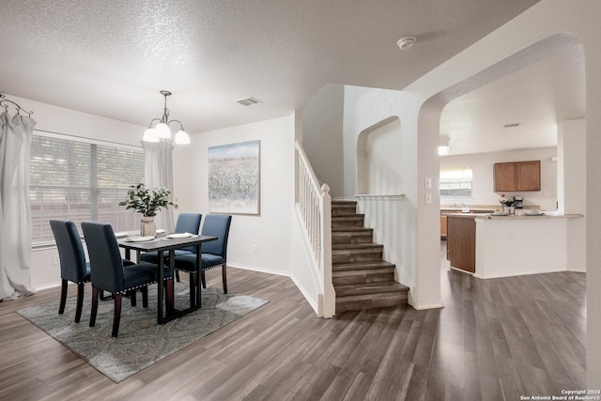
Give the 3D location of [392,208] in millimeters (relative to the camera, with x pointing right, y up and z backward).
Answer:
(1159, -94, -3346)

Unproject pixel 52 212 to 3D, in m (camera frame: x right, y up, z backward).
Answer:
(-3.42, -0.17, -3.67)

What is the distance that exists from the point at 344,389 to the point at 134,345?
66.6 inches

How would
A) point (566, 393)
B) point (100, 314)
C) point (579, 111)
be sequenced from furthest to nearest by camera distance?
1. point (579, 111)
2. point (100, 314)
3. point (566, 393)

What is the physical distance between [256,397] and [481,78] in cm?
289

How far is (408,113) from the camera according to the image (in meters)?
3.03

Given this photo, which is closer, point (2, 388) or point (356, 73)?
point (2, 388)

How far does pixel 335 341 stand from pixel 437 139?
230 cm

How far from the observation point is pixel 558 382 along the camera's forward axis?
5.57 ft

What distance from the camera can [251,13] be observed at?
5.83 feet

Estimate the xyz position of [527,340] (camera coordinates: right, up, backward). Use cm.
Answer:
(188, -116, -222)

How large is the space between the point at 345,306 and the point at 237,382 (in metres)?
1.43

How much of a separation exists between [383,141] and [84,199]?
4594 mm

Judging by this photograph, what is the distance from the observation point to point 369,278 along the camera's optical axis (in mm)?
3225

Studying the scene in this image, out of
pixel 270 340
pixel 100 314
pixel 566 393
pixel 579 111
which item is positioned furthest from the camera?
pixel 579 111

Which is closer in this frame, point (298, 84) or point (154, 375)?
point (154, 375)

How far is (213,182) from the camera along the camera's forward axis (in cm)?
491

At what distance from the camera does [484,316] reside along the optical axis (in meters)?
2.70

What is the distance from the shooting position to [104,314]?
274 cm

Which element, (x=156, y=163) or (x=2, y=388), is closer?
(x=2, y=388)

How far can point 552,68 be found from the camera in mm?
2611

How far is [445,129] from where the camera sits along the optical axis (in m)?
4.86

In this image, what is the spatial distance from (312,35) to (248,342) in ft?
8.17
